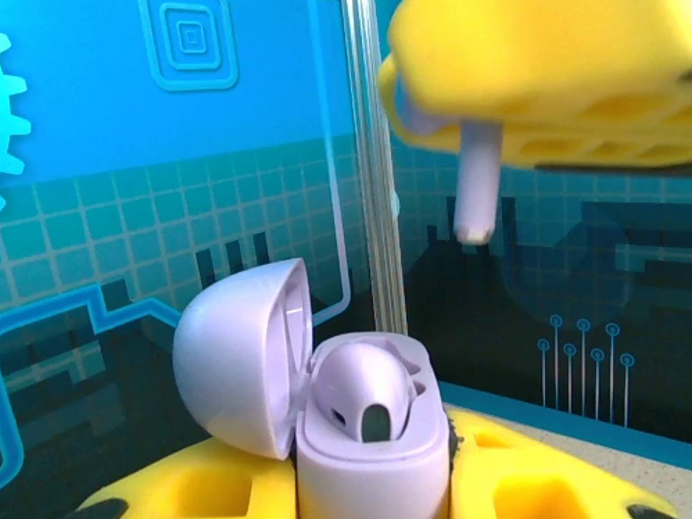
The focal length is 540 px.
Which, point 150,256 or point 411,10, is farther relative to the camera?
point 150,256

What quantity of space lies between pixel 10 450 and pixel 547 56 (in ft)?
1.911

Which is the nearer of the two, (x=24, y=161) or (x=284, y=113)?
(x=24, y=161)

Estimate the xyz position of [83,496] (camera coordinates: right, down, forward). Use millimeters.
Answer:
(-264, 238, 556)

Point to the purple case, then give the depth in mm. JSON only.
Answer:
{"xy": [368, 450], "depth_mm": 62}

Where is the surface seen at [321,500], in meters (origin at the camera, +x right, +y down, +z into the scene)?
(-0.003, 0.028, 0.062)

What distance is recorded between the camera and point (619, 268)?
2.140 feet

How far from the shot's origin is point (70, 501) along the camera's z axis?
1.790ft

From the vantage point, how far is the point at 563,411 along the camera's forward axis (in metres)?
0.752

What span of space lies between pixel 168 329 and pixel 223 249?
0.114 metres

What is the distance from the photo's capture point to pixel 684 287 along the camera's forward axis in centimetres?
61.0

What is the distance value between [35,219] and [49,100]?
111mm

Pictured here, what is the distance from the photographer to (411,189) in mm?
819

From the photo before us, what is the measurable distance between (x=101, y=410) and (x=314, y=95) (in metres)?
0.473

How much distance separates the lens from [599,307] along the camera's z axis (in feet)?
2.236

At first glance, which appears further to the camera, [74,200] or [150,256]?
[150,256]

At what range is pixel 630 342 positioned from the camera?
0.667 m

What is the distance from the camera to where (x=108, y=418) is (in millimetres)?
570
